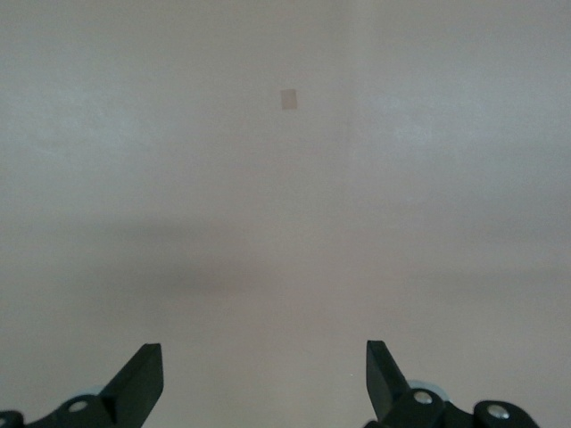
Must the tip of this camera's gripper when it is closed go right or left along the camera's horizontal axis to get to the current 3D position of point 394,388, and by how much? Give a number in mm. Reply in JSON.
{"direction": "right", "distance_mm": 46}

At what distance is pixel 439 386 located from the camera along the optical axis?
59.6 cm

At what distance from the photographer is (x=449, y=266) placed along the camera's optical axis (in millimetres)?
563

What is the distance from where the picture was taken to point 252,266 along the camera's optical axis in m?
0.568

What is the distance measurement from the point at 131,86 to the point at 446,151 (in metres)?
0.494

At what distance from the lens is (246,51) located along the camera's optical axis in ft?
1.689

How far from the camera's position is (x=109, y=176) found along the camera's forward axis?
544mm

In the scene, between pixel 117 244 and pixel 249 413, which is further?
pixel 249 413

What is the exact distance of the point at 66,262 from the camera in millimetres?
566

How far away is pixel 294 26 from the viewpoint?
1.667 feet

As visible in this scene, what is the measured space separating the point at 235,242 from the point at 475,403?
0.504 meters

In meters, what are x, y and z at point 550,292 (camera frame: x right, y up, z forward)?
(0.435, -0.124, 0.568)

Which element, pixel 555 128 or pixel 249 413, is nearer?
pixel 555 128

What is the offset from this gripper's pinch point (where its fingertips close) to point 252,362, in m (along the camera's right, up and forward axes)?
(-0.051, -0.187, 0.430)

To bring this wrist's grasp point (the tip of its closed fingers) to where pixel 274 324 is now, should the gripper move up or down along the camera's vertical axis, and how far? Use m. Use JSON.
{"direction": "down", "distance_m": 0.117}

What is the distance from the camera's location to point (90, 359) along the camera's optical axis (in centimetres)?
59.4

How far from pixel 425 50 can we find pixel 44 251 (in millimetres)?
680

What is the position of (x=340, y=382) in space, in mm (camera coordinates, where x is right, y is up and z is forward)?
(91, -287, 598)

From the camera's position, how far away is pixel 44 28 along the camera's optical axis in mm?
511

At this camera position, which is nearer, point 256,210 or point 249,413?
point 256,210

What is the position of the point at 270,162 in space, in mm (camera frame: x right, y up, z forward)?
(-27, 86, 541)

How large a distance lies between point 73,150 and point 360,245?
479 millimetres

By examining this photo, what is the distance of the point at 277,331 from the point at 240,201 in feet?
0.745

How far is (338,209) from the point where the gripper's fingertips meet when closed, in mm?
405

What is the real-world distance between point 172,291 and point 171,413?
0.230 metres
